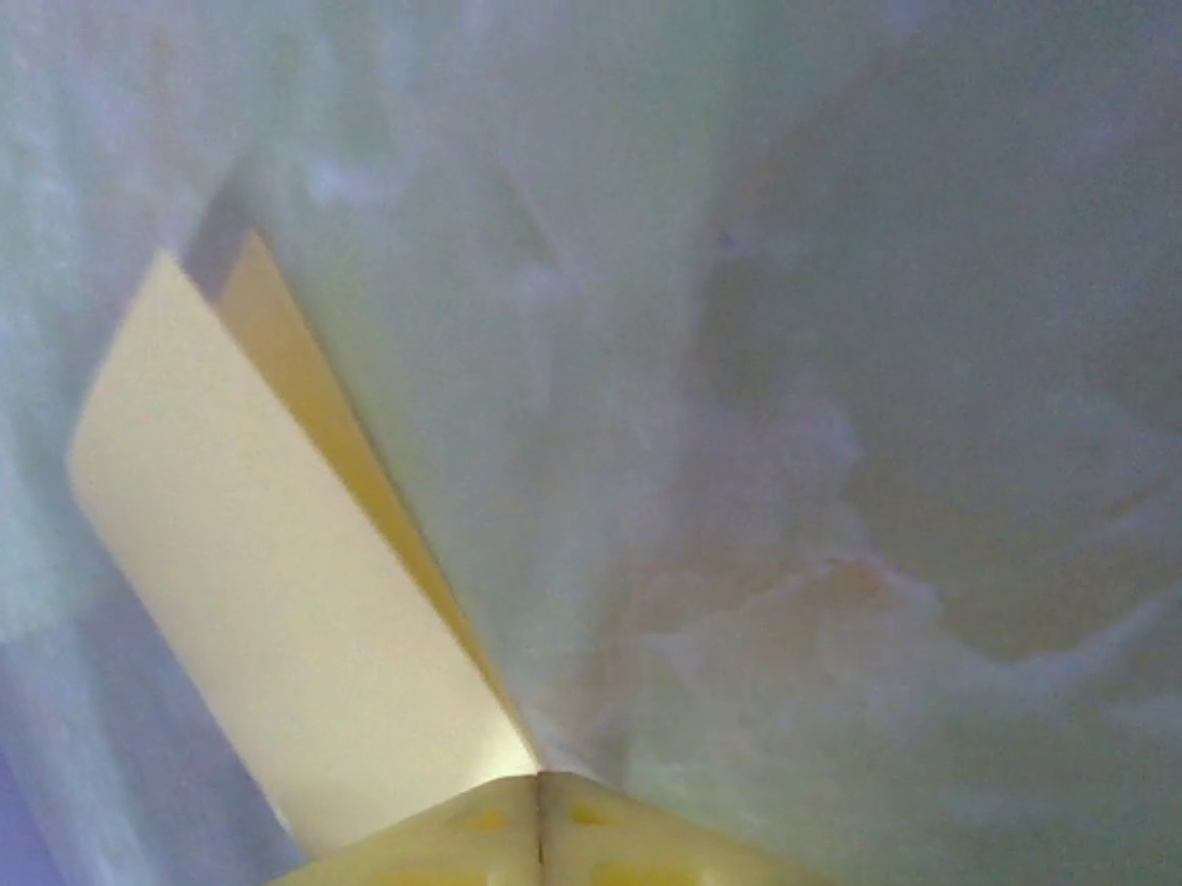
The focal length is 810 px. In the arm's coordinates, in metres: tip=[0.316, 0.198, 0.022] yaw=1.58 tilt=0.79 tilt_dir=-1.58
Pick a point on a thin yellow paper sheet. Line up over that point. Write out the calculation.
Thin yellow paper sheet: at (345, 694)
Spot straight below the gripper: (594, 772)
Gap right in the picture ≈ -0.055 m
Gap up in the picture ≈ -0.016 m, ignoring height (the point only appears above the landing spot because of the viewpoint)
Picture right, in the arm's axes = (cos(yaw), sin(yaw)) = (cos(1.58), sin(1.58)) = (-0.009, 1.000)
Picture up, in the arm's axes = (-sin(yaw), cos(yaw)) = (-1.000, -0.009)
Move = gap right × picture right + gap up × picture up = -0.055 × (-0.009, 1.000) + (-0.016) × (-1.000, -0.009) = (0.016, -0.055) m
Goal = tip + move = (0.316, 0.198) + (0.016, -0.055) = (0.332, 0.143) m
Length of the move = √(0.016² + (-0.055)²) = 0.057 m
Lined up to begin with (within 0.02 m)? 0.057 ≥ 0.02, so no
